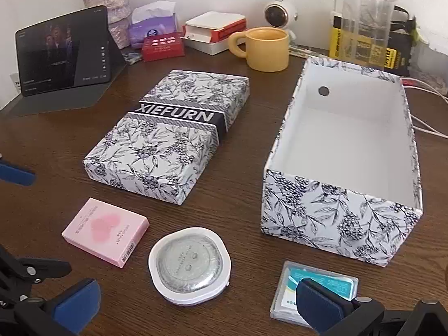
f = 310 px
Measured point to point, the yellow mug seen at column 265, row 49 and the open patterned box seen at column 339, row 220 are 431 mm apart.
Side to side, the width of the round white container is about 82 mm.
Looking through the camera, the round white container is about 295 mm away.
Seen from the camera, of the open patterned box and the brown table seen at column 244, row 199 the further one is the brown table.
